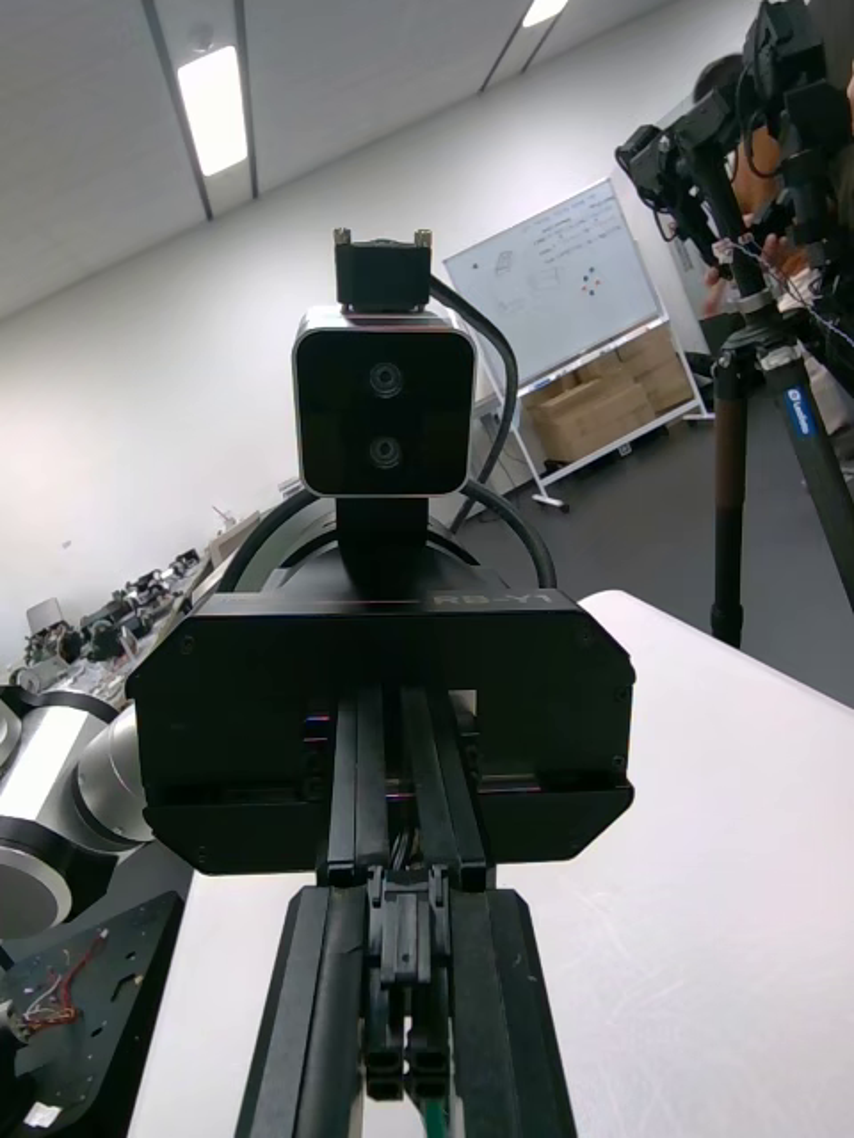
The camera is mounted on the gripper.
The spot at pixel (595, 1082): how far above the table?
0 mm
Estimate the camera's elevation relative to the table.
436 mm
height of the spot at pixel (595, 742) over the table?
343 mm
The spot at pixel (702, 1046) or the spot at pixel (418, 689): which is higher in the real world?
the spot at pixel (418, 689)
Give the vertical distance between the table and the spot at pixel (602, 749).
340 mm
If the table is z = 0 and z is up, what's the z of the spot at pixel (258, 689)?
388 mm
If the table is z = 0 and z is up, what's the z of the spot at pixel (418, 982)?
374 mm
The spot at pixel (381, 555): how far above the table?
393 mm
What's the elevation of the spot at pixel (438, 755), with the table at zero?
371 mm
